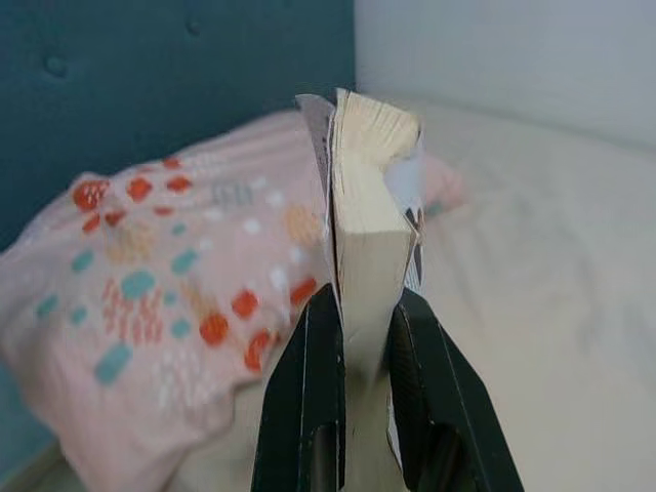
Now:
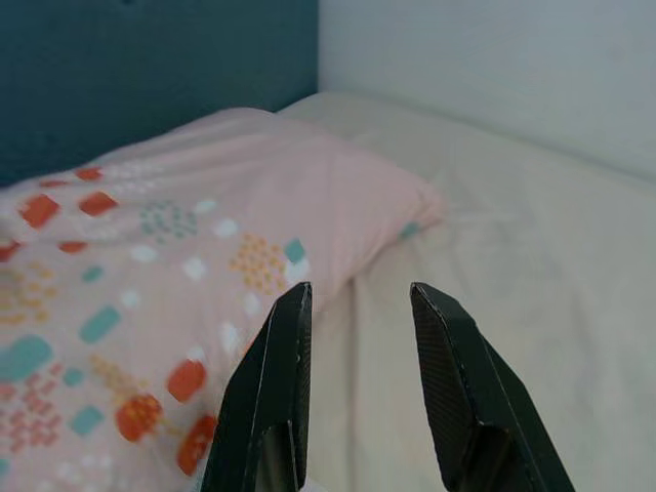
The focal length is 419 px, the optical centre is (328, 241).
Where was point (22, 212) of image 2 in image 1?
[127, 190]
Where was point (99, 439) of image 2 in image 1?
[188, 340]
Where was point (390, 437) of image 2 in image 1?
hidden
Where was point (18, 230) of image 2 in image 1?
[126, 201]
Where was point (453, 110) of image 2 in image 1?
[480, 104]
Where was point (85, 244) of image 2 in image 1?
[172, 210]
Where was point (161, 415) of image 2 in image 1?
[229, 327]
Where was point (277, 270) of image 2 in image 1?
[316, 231]
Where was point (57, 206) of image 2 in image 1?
[151, 185]
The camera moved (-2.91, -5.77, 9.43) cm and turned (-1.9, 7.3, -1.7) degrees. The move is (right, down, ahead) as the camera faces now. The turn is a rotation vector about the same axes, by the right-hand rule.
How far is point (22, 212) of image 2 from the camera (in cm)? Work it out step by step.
Same point in image 1: (127, 190)
Lens distortion: small
Corrected for the turn = (127, 190) rotated by (1.9, -7.3, 1.7) degrees = (57, 164)
Shift in y = 164 − 212 = -48 px
Pixels from centre = 164 − 241 = -77 px
Depth = (focal length × move down − pixels from centre × move ahead) / shift = (419 × (-5.77) − (-77) × 9.43) / (-48) = (-2417.63 − (-726.11)) / (-48) = -1691.52 / (-48) = 35.2 cm
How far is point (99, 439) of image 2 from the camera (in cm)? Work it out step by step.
Same point in image 1: (188, 340)
Lens distortion: small
Corrected for the turn = (188, 340) rotated by (1.9, -7.3, 1.7) degrees = (124, 325)
Shift in y = 325 − 439 = -114 px
Pixels from centre = 325 − 241 = 84 px
Depth = (focal length × move down − pixels from centre × move ahead) / shift = (419 × (-5.77) − 84 × 9.43) / (-114) = (-2417.63 − 792.12) / (-114) = -3209.75 / (-114) = 28.2 cm
